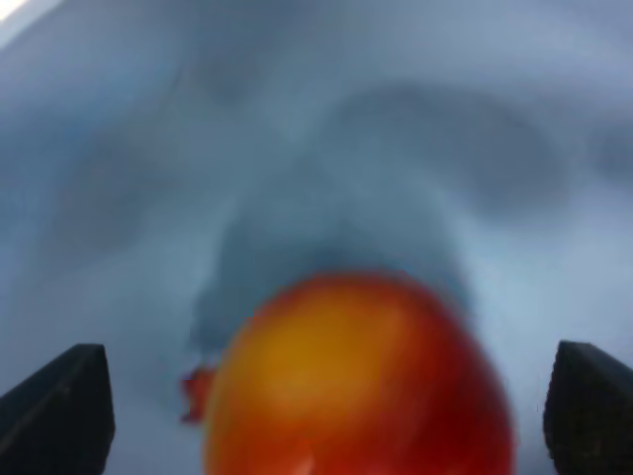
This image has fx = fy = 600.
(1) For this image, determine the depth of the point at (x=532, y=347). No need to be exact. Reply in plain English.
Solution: The point at (x=532, y=347) has a depth from the camera of 18 centimetres.
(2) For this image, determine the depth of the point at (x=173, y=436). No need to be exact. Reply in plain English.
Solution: The point at (x=173, y=436) has a depth from the camera of 18 centimetres.
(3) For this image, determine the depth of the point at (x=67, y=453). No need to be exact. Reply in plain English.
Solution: The point at (x=67, y=453) has a depth from the camera of 10 centimetres.
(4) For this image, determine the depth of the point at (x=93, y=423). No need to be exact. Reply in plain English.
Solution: The point at (x=93, y=423) has a depth from the camera of 11 centimetres.
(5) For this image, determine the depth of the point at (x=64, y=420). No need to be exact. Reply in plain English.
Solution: The point at (x=64, y=420) has a depth from the camera of 10 centimetres.
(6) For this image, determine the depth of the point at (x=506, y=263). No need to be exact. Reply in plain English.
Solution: The point at (x=506, y=263) has a depth from the camera of 17 centimetres.
